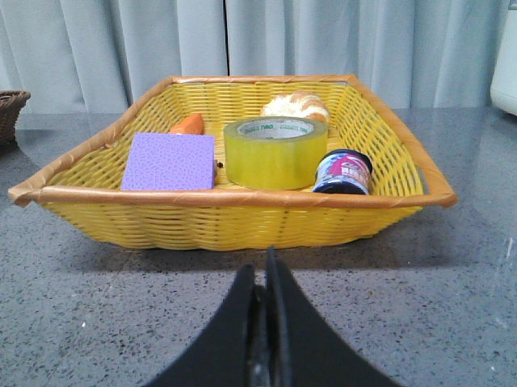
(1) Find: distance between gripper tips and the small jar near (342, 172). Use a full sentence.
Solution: Measured from the fingertips, the small jar near (342, 172) is 8.2 in away.
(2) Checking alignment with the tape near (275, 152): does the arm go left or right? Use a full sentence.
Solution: Horizontally, the tape near (275, 152) is offset from the gripper to the right.
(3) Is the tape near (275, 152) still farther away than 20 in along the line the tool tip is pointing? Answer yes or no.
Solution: no
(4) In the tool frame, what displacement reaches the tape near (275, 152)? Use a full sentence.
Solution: The TCP reaches the tape near (275, 152) after a tool-frame translation of 0.5 in to the right, 1.3 in down and 10.4 in forward.
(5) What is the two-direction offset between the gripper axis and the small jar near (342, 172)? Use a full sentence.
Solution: In gripper coordinates, pointing the fingers straight at the small jar near (342, 172) calls for a shift of 2.5 in to the right and 1.1 in down.
